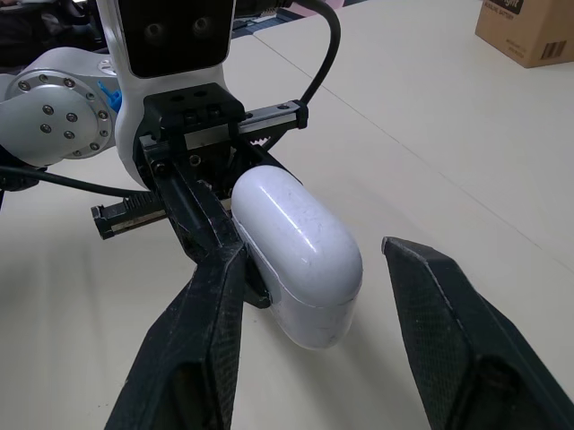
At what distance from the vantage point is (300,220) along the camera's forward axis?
0.084 metres

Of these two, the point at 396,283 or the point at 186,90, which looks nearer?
the point at 396,283

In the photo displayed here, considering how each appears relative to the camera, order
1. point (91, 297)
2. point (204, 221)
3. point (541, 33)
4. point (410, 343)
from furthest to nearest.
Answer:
point (541, 33) → point (91, 297) → point (204, 221) → point (410, 343)

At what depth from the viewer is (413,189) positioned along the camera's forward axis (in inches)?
12.24

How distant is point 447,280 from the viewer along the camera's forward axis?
0.073m

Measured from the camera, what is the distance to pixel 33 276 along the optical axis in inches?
11.05

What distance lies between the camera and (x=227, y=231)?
0.341ft

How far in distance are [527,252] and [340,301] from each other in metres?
0.241

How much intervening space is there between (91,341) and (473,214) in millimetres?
302

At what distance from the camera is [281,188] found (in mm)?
94

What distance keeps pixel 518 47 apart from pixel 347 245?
0.518 metres

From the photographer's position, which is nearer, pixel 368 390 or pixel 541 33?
pixel 368 390

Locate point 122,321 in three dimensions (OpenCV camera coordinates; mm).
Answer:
(-116, 73, 245)

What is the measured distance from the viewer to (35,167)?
226 millimetres

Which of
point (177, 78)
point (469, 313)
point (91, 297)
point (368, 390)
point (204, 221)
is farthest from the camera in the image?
point (91, 297)

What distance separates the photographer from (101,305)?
10.07 inches

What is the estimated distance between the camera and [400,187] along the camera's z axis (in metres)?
0.314

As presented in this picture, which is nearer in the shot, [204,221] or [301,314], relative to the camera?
[301,314]

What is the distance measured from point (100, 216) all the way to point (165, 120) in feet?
0.165

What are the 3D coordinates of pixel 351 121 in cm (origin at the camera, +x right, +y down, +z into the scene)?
(7.2, -10.9, 39.5)

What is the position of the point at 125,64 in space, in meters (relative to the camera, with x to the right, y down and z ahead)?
(-0.066, -0.063, 0.141)

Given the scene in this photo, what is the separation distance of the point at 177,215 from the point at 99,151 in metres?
0.146

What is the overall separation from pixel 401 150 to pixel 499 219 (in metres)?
0.114
